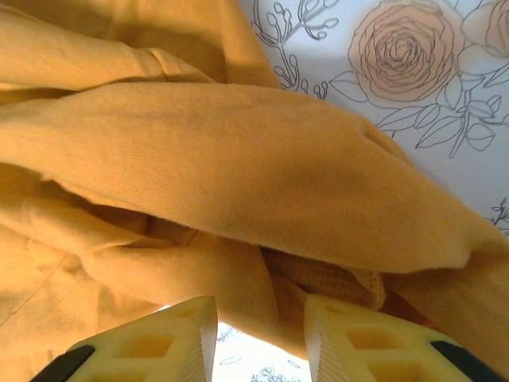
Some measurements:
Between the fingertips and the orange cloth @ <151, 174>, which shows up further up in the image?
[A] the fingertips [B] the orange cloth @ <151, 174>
B

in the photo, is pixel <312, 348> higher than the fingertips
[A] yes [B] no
B

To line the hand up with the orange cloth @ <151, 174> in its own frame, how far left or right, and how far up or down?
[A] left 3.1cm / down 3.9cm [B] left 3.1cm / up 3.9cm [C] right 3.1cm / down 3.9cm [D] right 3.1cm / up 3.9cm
B

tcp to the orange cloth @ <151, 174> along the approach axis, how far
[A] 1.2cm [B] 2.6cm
A

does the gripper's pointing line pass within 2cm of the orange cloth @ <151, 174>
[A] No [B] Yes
A

